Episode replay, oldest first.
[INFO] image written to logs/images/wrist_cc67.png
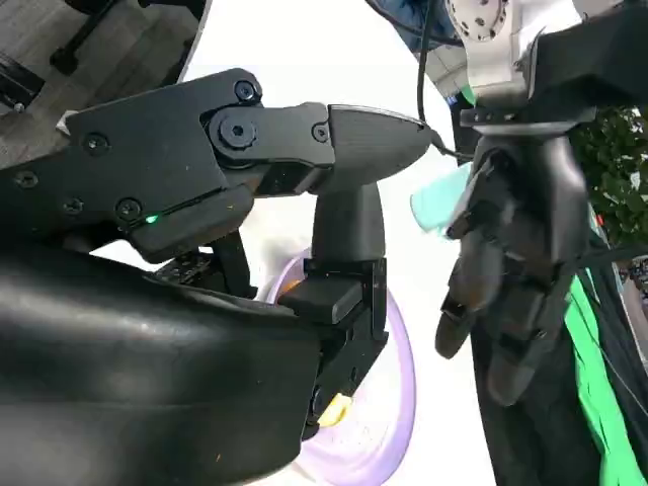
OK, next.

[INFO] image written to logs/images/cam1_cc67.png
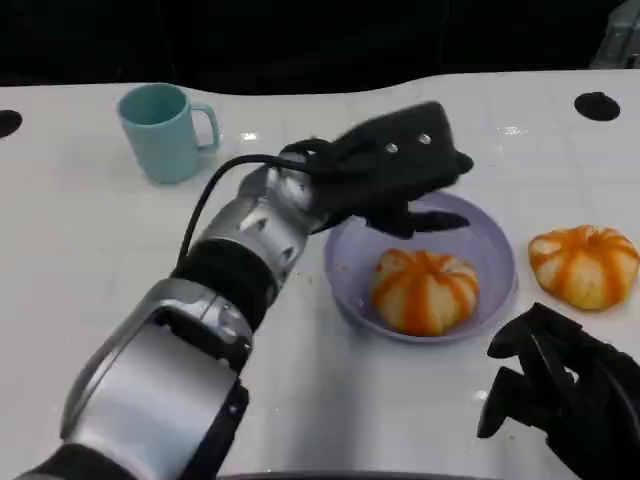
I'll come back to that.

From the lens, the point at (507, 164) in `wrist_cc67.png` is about 17.3 cm away.
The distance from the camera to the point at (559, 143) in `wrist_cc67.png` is 16.0 cm.
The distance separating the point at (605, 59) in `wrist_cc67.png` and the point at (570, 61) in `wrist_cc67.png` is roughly 1.1 cm.
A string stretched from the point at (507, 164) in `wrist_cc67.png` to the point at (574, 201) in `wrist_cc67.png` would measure 3.1 cm.
